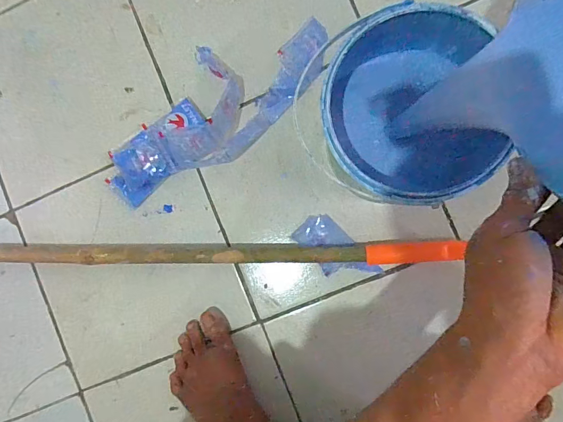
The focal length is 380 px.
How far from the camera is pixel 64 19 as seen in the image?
58.5 cm

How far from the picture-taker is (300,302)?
548 mm

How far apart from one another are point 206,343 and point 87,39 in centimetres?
49.4

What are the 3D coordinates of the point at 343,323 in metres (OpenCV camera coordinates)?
(0.088, 0.160, 0.541)

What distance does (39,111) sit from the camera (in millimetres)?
595

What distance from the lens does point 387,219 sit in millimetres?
528

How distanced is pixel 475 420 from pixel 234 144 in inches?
16.41

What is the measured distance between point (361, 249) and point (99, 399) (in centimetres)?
45.6

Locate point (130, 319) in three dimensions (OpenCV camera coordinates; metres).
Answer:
(-0.230, 0.165, 0.582)

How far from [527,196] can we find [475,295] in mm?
77

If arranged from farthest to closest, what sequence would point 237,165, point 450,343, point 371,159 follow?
point 237,165 → point 371,159 → point 450,343

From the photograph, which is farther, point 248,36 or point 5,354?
point 5,354

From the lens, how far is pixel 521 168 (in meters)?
0.27

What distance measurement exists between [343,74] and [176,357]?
448 mm

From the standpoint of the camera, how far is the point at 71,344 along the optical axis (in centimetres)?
57.9

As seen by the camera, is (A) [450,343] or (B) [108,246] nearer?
(A) [450,343]

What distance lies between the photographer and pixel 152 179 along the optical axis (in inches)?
21.89

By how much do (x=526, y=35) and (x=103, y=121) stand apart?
1.793 ft

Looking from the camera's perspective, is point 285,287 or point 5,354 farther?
point 5,354

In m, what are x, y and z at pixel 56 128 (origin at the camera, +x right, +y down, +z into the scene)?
(-0.348, -0.127, 0.591)

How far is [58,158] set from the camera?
59.1cm

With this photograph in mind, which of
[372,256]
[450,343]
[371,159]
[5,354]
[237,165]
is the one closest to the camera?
[450,343]

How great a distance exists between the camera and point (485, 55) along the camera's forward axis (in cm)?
31.8
